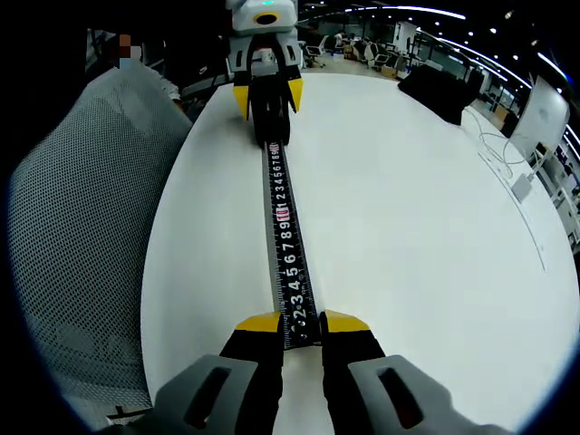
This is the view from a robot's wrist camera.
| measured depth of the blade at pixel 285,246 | 14 centimetres |
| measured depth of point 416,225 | 17 centimetres |
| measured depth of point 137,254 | 16 centimetres |
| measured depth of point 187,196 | 19 centimetres |
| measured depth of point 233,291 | 14 centimetres |
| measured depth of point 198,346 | 11 centimetres |
